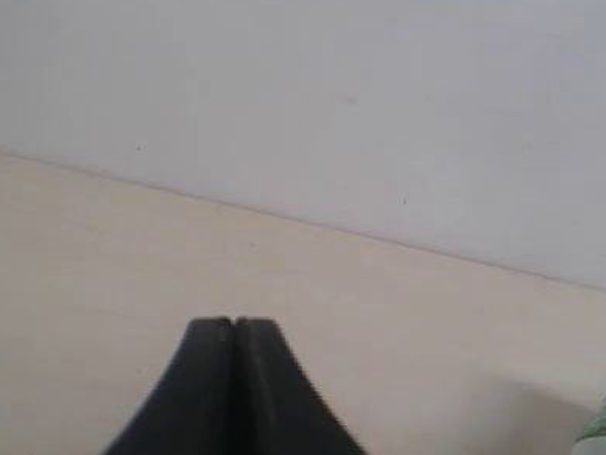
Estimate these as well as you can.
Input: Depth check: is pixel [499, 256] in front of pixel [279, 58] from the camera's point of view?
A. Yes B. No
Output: B. No
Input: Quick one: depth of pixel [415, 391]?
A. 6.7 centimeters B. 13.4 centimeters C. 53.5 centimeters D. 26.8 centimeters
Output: C. 53.5 centimeters
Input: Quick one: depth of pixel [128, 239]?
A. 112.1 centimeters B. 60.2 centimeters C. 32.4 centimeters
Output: B. 60.2 centimeters
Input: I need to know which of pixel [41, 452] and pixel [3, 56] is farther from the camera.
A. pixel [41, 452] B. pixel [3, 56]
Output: B. pixel [3, 56]
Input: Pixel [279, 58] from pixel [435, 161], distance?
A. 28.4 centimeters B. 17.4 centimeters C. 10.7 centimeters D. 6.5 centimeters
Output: B. 17.4 centimeters
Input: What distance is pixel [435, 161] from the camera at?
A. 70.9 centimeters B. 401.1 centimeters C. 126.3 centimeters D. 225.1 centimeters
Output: A. 70.9 centimeters
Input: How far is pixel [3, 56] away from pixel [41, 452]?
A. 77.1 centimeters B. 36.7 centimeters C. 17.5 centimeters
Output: B. 36.7 centimeters
